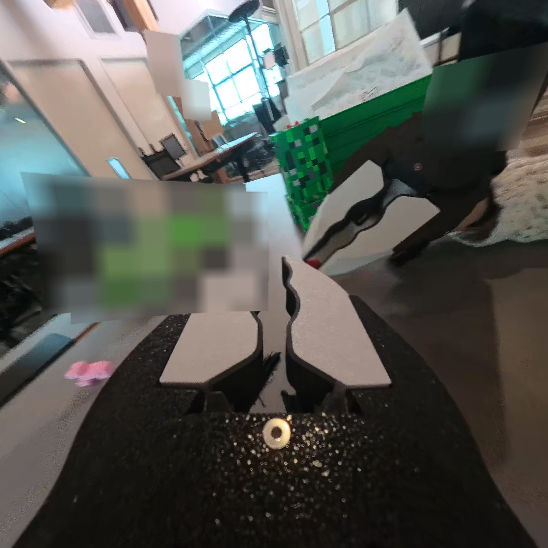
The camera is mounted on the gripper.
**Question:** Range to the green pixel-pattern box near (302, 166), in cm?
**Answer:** Estimated at 32.9 cm.

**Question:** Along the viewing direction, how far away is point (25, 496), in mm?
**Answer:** Maybe 184 mm.

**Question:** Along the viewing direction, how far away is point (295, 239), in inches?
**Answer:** The camera is 14.6 in from point (295, 239).

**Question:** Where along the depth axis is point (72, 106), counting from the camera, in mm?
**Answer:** 3189 mm or so.

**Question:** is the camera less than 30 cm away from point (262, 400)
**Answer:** yep

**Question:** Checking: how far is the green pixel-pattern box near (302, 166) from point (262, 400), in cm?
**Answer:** It comes to 29.8 cm.

